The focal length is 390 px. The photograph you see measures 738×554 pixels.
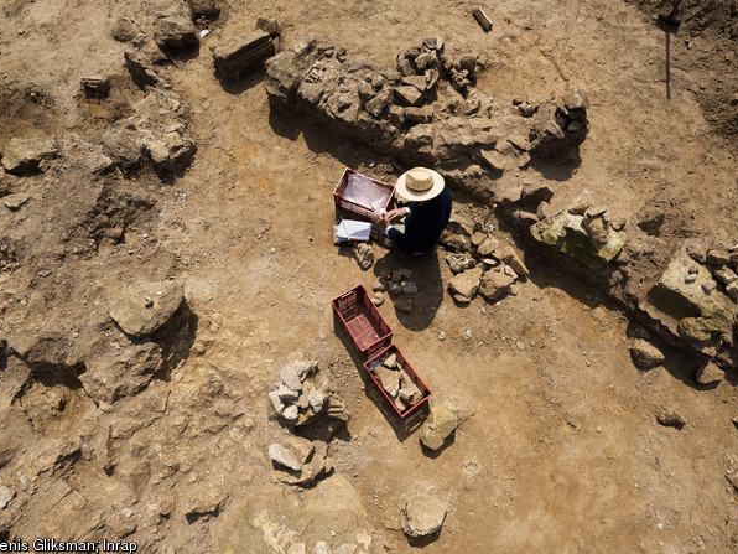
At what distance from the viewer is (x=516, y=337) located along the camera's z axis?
7165 mm

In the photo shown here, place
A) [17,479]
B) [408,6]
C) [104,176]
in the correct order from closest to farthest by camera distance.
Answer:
[17,479] → [104,176] → [408,6]

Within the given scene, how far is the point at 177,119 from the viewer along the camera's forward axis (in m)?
8.75

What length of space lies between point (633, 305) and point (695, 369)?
1.49 meters

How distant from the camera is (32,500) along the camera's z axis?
560 cm

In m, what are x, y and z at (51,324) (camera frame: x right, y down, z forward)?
(-5.14, 0.76, 6.39)

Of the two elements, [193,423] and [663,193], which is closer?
[193,423]

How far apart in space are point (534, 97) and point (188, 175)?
8.05 meters

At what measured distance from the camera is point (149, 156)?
817 cm

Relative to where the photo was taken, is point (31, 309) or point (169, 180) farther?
point (169, 180)

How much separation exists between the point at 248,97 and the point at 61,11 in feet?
21.0

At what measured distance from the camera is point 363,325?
7277mm

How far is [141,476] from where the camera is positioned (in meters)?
5.70

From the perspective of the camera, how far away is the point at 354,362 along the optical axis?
6.93m

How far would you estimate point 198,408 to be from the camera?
6.22 m

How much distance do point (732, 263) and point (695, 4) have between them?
717 cm

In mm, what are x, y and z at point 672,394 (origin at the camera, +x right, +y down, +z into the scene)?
(5359, 2073, 6726)

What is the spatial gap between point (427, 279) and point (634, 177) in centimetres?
511

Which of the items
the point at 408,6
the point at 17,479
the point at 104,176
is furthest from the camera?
the point at 408,6

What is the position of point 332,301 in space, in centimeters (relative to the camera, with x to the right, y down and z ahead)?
(-63, 43, 679)

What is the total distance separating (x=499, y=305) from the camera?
24.2 feet

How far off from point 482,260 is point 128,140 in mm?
7582
